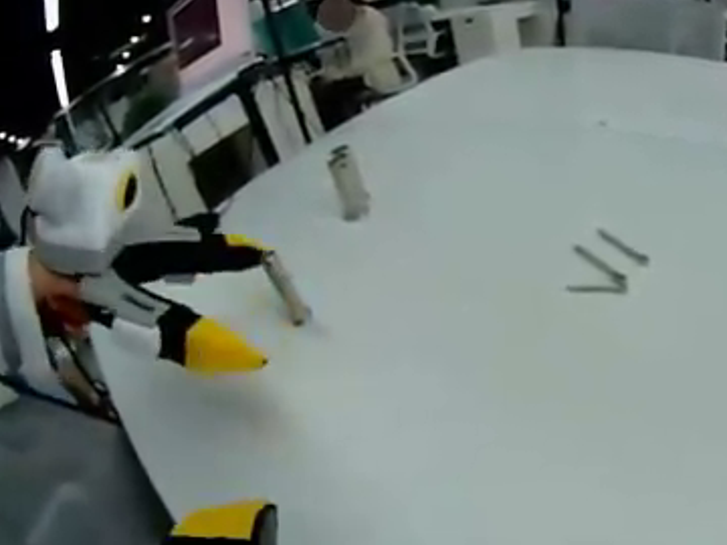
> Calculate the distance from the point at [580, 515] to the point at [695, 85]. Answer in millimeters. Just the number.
729
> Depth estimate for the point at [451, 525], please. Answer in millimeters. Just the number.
168
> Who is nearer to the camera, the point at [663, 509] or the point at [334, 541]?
point at [663, 509]
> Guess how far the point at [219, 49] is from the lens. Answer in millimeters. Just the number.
785
